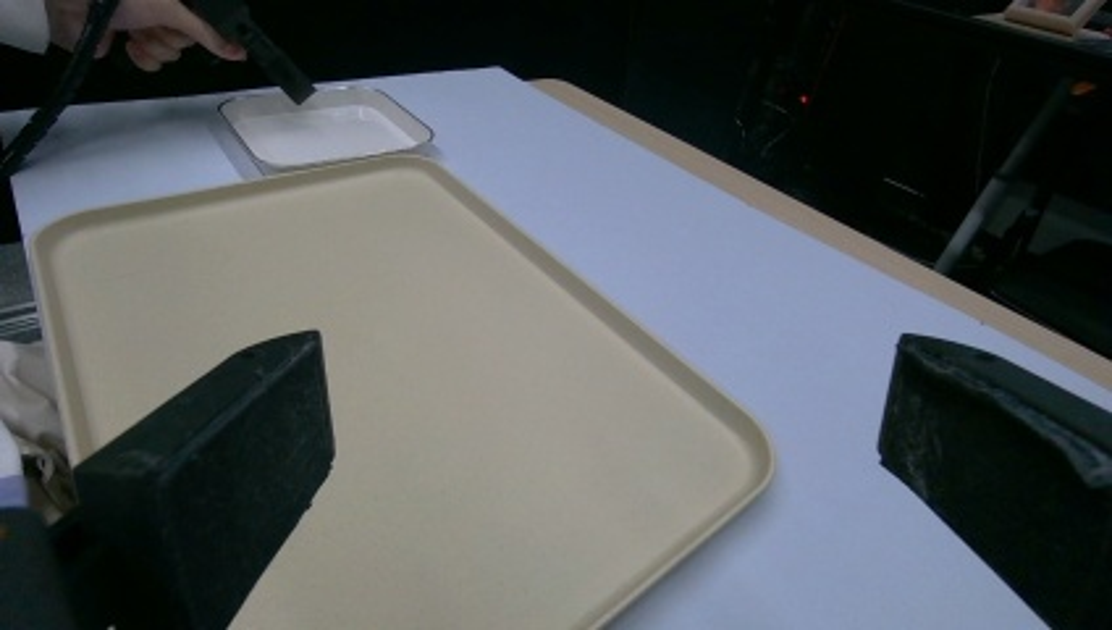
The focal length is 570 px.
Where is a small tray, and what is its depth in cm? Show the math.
Location: (350, 124)
Endpoints: (240, 136), (409, 115)
Span in pixels = √((409 - 240)² + (136 - 115)²) = 170 px
Real span ≈ 14.8 cm
Depth = focal length · real span / span in pixels = 570 · 14.8 / 170 = 49.6 cm
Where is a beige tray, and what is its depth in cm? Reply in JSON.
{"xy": [549, 460], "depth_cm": 26.8}
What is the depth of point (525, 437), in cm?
27.7
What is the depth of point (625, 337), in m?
0.338
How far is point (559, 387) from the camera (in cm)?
30.5
